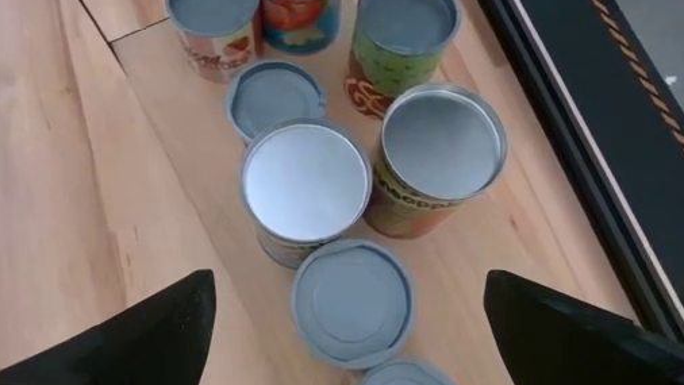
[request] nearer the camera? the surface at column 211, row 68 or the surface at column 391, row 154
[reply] surface at column 391, row 154
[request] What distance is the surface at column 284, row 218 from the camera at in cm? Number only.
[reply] 21.8
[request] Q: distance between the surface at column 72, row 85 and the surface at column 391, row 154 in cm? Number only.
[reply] 31.3
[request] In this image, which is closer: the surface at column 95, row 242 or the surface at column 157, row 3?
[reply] surface at column 95, row 242
